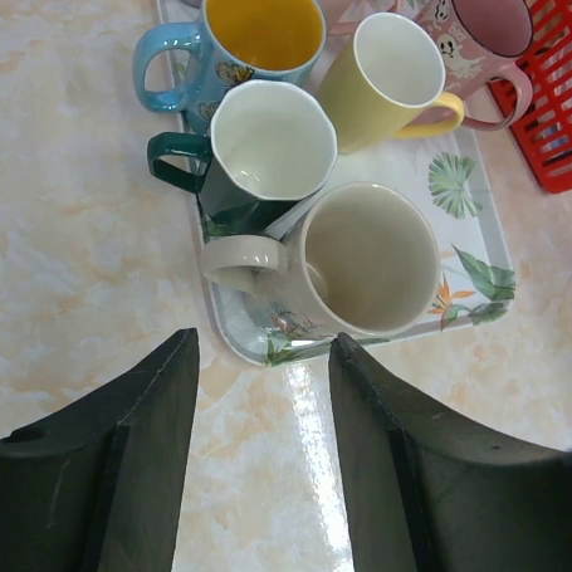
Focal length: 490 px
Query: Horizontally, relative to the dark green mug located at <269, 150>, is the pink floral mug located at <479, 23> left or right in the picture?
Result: right
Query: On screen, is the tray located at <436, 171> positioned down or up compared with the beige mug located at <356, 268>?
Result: up
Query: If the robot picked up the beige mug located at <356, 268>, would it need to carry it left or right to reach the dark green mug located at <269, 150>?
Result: left
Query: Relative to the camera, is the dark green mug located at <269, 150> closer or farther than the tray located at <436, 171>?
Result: closer
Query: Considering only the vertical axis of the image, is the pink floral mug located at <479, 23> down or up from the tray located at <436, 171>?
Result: up
